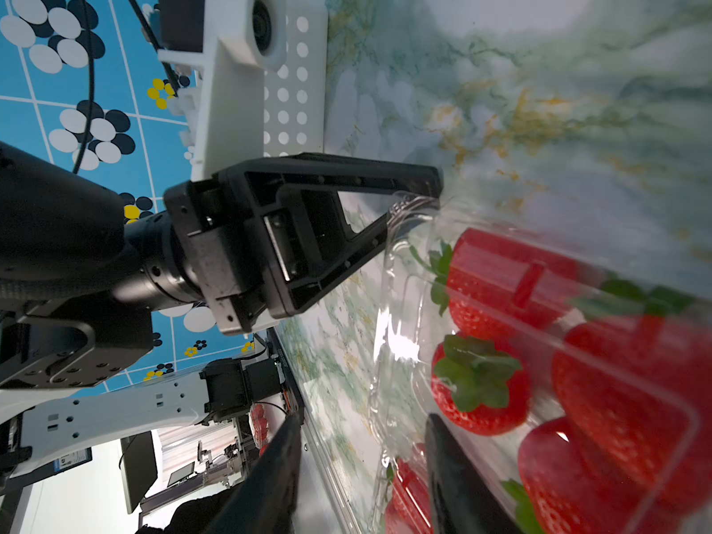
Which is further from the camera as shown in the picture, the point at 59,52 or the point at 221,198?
the point at 59,52

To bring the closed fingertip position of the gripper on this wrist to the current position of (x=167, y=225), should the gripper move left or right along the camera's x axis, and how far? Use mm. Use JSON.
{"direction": "left", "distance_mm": 101}

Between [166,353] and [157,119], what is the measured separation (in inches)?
19.71

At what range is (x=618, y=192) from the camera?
0.090 metres

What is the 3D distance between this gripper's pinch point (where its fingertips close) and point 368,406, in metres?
0.177

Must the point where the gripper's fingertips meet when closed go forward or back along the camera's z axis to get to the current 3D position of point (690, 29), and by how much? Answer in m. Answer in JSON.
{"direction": "back", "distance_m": 0.023}

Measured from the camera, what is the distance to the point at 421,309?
0.571 ft

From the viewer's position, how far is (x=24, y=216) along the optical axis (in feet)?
0.405

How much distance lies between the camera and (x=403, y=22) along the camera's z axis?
0.156 meters

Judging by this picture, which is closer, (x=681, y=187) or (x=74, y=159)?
(x=681, y=187)

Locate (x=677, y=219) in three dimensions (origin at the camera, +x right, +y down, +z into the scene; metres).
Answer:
(0.086, -0.012, 0.080)

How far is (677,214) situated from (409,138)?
11.5cm

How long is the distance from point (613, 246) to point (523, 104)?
56 mm

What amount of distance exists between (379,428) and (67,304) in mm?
225

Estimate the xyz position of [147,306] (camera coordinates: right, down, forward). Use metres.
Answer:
(-0.132, 0.023, 0.188)

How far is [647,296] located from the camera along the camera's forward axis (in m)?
0.085

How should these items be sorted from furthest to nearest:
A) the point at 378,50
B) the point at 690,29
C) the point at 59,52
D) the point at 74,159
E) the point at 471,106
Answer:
the point at 74,159, the point at 59,52, the point at 378,50, the point at 471,106, the point at 690,29

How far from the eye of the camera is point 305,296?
138 millimetres

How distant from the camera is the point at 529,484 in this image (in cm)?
9.1

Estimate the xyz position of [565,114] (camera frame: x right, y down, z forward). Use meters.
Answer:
(0.070, -0.047, 0.098)

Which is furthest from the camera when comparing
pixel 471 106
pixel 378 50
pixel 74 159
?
pixel 74 159

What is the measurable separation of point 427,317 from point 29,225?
0.624 ft

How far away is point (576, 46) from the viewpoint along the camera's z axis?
0.304ft

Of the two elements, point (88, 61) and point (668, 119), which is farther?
point (88, 61)

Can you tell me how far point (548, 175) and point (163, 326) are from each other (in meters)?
0.805

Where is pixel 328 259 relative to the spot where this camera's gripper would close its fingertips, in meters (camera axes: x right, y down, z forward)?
(-0.013, -0.053, 0.044)

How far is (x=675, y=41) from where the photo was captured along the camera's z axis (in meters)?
0.075
